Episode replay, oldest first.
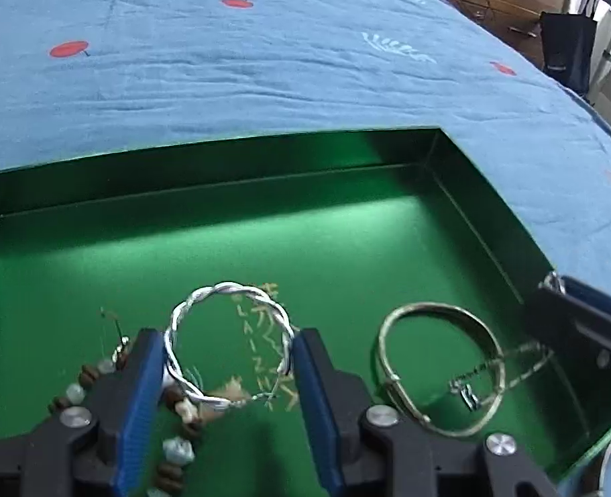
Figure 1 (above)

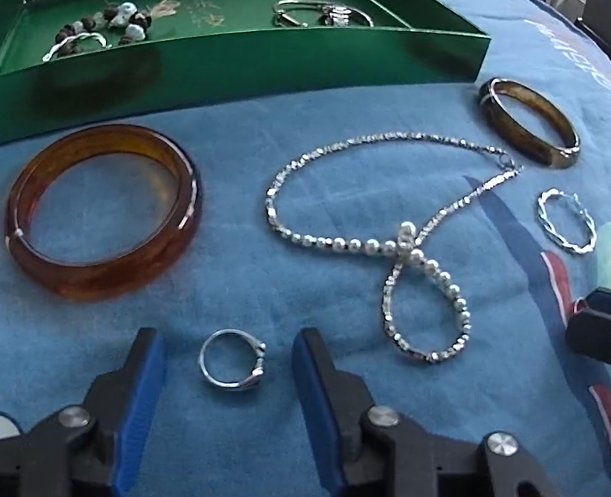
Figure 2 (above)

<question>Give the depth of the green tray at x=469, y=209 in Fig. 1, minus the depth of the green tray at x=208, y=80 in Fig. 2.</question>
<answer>3.3 inches</answer>
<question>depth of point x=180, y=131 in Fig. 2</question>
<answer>Approximately 6.6 inches</answer>
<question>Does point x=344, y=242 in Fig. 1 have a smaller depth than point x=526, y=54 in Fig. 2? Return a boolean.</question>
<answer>True</answer>
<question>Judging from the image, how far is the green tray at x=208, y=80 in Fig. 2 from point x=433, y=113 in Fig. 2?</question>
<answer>Approximately 4.6 inches</answer>
